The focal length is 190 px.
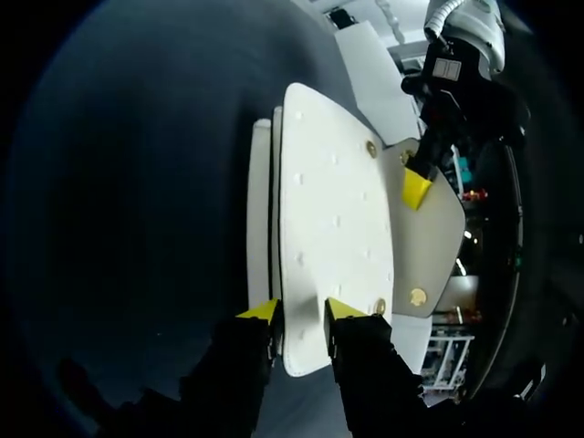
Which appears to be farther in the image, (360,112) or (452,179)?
(452,179)

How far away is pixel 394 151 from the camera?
0.614 ft

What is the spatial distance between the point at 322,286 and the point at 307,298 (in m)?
0.014

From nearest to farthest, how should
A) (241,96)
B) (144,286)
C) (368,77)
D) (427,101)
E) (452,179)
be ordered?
1. (144,286)
2. (427,101)
3. (241,96)
4. (368,77)
5. (452,179)

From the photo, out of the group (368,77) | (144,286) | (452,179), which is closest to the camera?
(144,286)

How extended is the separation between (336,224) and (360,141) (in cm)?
9.1

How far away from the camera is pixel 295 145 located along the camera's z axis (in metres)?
0.110

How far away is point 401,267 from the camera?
180mm

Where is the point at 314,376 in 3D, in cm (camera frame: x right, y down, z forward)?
(1.6, 19.6, 19.7)

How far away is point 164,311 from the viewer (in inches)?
3.32

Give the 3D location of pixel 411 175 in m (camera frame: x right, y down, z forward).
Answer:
(0.101, -0.047, 0.155)

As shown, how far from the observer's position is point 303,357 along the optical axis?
102mm

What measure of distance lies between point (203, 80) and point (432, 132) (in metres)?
0.198

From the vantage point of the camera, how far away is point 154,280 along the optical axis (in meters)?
0.083

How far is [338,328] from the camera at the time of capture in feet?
0.248

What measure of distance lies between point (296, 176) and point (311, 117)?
0.170ft

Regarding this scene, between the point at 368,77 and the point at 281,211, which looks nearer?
the point at 281,211

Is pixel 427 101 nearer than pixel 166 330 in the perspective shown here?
No

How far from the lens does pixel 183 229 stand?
0.334 feet

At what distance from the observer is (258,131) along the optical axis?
0.472ft

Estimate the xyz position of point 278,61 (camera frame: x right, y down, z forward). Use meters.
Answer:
(-0.030, -0.211, 0.180)

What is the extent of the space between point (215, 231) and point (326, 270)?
7.7 centimetres

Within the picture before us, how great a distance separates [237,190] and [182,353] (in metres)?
0.123
